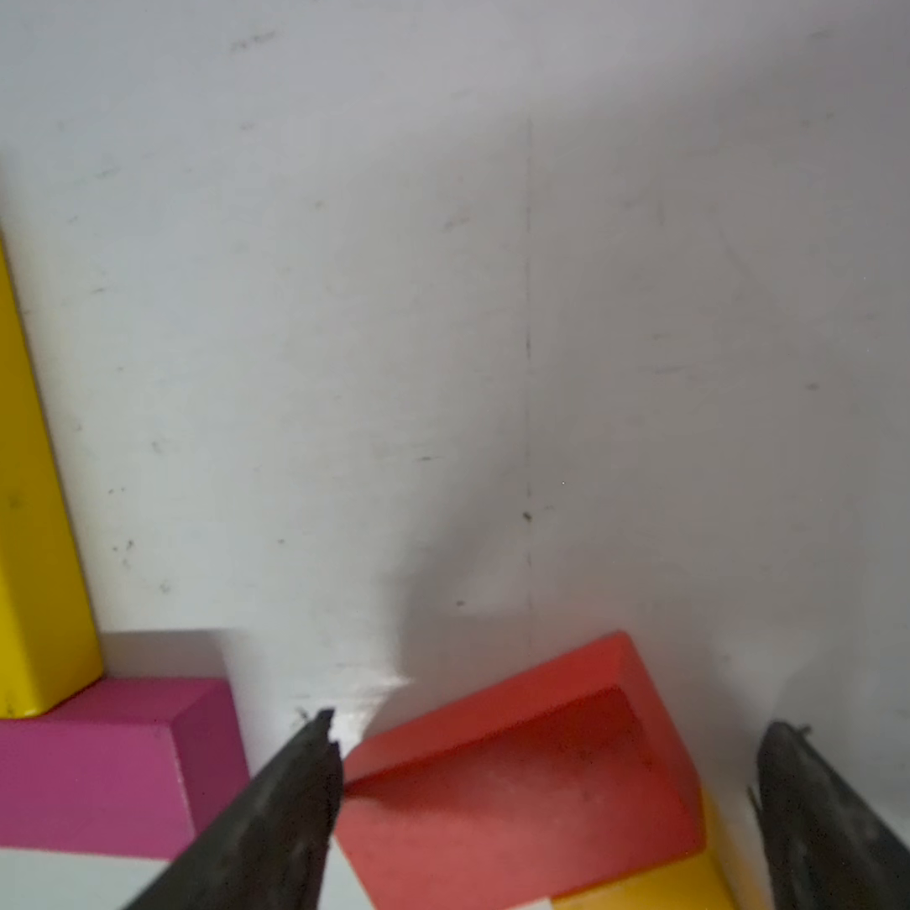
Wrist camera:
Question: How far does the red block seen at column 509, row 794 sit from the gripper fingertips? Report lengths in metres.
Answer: 0.010 m

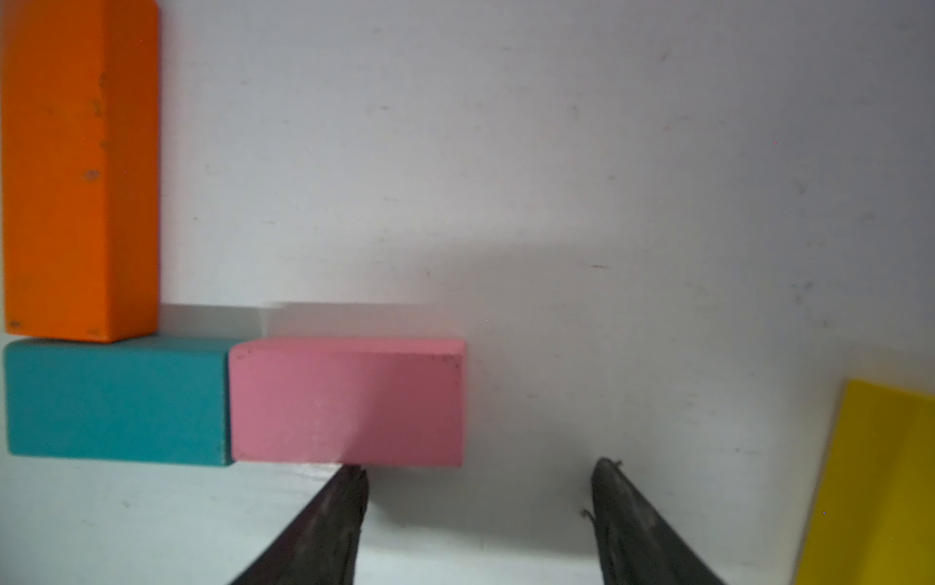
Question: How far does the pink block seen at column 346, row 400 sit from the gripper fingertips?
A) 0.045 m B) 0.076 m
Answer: A) 0.045 m

